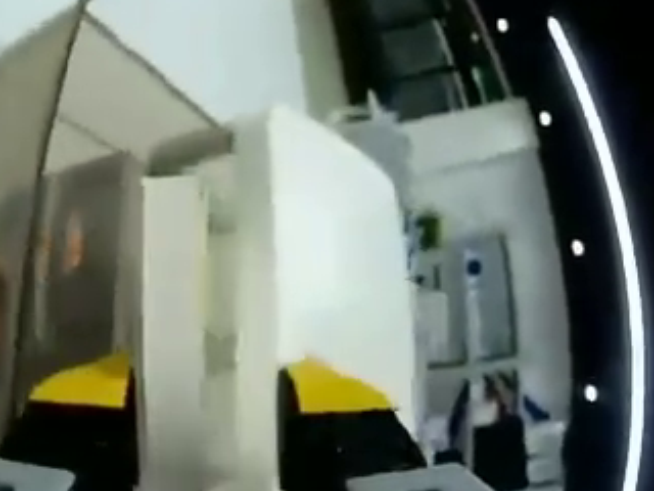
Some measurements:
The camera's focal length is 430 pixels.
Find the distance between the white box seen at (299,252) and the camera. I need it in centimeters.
19.3
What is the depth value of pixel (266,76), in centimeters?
86.9
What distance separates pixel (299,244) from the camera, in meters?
0.194
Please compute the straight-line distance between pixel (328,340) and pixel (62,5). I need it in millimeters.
399
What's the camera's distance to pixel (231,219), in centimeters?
18.9
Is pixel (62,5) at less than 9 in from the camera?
No.
